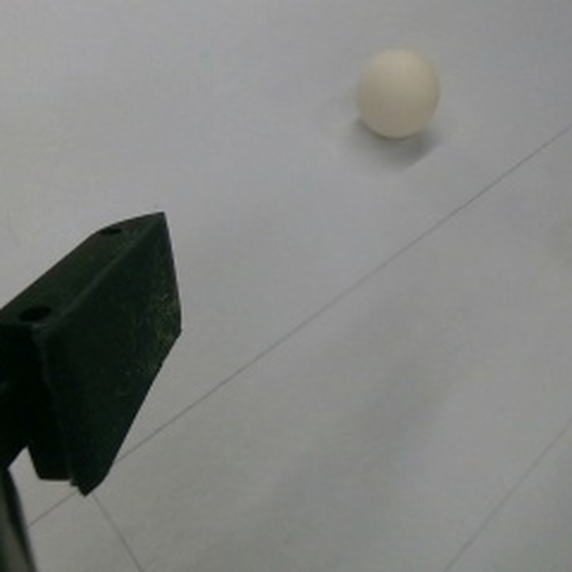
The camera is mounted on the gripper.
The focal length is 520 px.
[request] How far away does the white ball @ (396, 82) sit from the point where this was shot?
[A] 14.6 centimetres
[B] 9.3 centimetres
[C] 22.8 centimetres
[reply] C
[request] is the white ball @ (396, 82) thinner than 2 centimetres across
[A] No
[B] Yes
[reply] A
